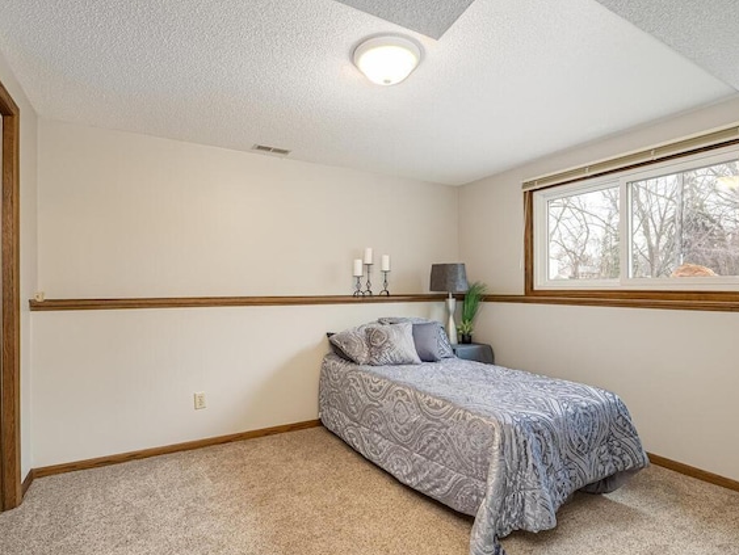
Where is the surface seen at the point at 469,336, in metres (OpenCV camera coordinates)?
(0.95, 0.56, 3.88)

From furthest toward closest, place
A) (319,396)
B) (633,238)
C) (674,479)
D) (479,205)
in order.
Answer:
(479,205), (319,396), (633,238), (674,479)

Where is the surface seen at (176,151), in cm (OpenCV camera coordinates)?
(-139, -91, 305)

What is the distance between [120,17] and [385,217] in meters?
2.55

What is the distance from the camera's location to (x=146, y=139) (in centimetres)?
295

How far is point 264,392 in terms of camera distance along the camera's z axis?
10.6 feet

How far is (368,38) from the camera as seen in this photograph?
178cm

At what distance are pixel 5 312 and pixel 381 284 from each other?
2619 millimetres

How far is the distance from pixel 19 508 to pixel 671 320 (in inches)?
149

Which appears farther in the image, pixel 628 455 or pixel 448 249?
pixel 448 249

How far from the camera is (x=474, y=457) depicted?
1.83m

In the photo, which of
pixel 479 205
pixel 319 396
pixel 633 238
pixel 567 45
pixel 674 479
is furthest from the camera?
pixel 479 205

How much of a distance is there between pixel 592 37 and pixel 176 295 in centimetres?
290

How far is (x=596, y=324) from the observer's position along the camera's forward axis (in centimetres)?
294

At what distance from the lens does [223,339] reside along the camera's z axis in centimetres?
309

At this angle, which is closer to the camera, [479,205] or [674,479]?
[674,479]

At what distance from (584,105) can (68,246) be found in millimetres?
3319

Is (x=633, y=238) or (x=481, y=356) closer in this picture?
(x=633, y=238)

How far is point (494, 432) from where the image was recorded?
1.77m

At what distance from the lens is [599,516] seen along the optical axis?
1.97 metres

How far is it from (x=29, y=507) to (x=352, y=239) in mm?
2727

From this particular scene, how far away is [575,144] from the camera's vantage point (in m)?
3.09

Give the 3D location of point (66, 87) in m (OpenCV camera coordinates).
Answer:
(-1.61, -1.01, 2.25)
